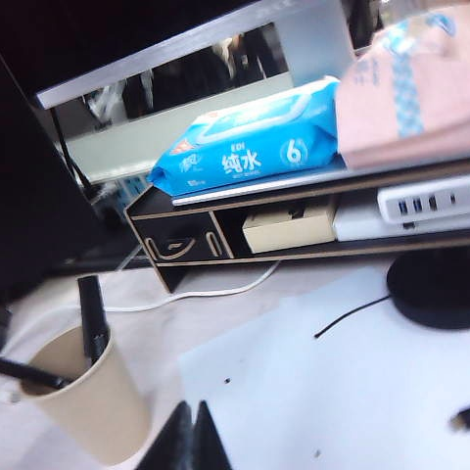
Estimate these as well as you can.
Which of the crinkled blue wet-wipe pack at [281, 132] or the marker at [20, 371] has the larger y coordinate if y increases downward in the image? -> The marker
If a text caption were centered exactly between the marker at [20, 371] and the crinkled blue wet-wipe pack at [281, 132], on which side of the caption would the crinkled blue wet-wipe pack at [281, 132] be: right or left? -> Right
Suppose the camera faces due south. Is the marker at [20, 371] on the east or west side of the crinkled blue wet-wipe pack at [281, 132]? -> East
